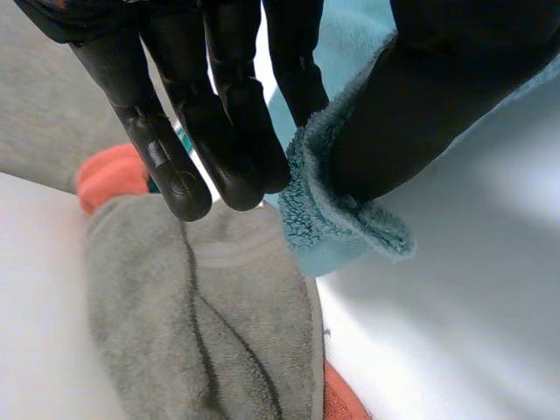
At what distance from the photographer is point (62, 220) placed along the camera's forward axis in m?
0.556

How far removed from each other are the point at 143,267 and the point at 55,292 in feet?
0.453

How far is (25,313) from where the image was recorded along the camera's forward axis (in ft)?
1.147

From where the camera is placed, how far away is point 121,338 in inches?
12.31

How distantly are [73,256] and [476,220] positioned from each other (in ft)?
1.634

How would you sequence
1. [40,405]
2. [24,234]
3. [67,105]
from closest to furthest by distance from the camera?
1. [40,405]
2. [24,234]
3. [67,105]

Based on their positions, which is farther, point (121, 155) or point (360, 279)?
point (121, 155)

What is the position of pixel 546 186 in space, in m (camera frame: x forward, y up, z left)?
(0.175, 0.013, -0.137)

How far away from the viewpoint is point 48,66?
1.896 ft

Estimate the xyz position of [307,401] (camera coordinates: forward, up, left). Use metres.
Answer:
(0.233, -0.129, -0.018)

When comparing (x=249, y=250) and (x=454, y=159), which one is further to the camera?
(x=249, y=250)

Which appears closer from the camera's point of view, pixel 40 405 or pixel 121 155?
pixel 40 405

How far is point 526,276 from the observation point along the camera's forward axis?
0.574 ft

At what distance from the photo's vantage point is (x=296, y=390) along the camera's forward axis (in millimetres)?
242

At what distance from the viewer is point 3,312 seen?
0.337 metres

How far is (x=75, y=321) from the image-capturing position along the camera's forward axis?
1.226ft

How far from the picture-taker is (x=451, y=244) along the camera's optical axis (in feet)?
0.666

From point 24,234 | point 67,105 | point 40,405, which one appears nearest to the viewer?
point 40,405

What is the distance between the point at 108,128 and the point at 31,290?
1.242 feet

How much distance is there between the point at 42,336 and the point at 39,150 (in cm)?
42.8

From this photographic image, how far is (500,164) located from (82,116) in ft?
2.221

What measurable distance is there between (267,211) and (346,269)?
122mm

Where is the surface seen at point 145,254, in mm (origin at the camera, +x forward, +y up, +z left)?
(363, -44, 143)
